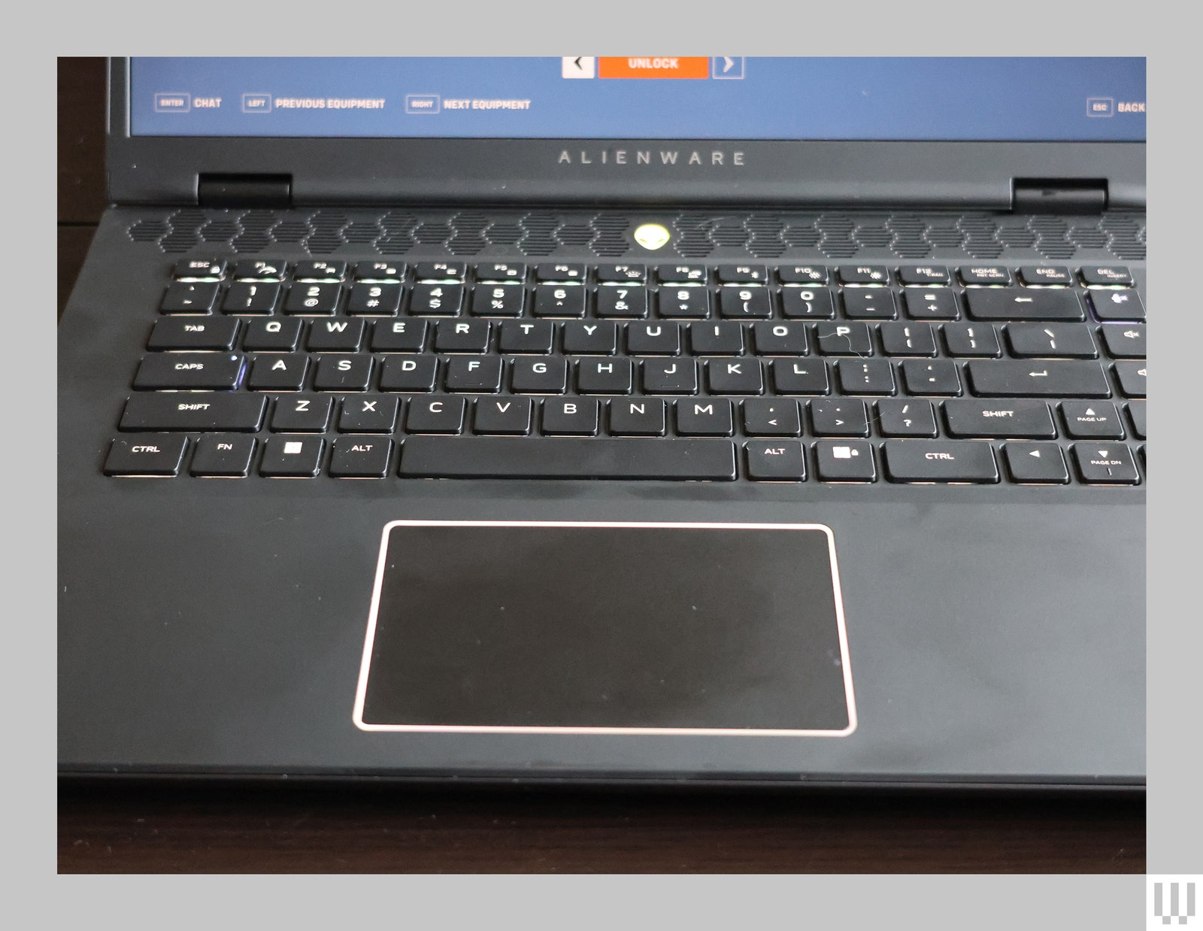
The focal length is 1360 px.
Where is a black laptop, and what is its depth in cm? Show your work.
Location: (613, 427)
Endpoints: (66, 435), (1144, 410)
Apparent span = sqrt((1144 - 66)^2 + (435 - 410)^2) = 1078 px
Physical span: about 30.6 cm
Depth = focal length * physical span / apparent span = 1360 * 30.6 / 1078 = 38.6 cm
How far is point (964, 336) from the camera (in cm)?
40.8
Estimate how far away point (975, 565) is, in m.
0.350
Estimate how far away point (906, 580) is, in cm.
34.8
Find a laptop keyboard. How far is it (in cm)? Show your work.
Location: (639, 373)
Endpoints: (134, 373), (1144, 373)
Apparent span = 1144 - 134 = 1010 px
Physical span: about 29.7 cm
Depth = focal length * physical span / apparent span = 1360 * 29.7 / 1010 = 40.0 cm
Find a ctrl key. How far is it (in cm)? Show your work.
Location: (146, 455)
Endpoints: (105, 459), (183, 450)
Apparent span = sqrt((183 - 105)^2 + (459 - 450)^2) = 79 px
Physical span: about 2.2 cm
Depth = focal length * physical span / apparent span = 1360 * 2.2 / 79 = 37.9 cm
